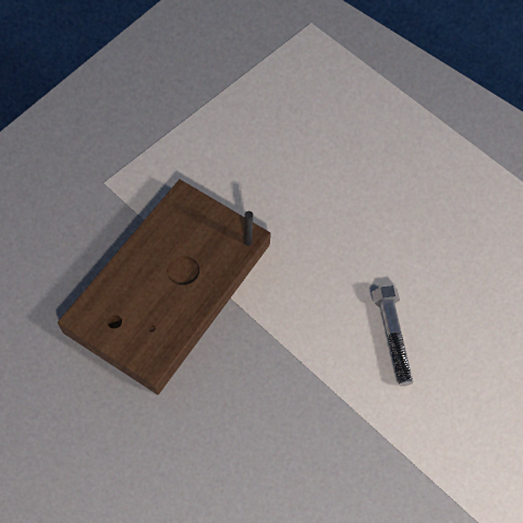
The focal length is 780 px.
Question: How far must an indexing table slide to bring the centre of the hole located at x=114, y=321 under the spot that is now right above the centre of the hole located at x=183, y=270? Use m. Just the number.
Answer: 0.066

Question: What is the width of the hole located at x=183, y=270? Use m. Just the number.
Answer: 0.026

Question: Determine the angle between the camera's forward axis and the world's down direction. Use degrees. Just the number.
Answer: 27

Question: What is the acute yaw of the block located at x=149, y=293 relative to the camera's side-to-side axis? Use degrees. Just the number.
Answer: 57

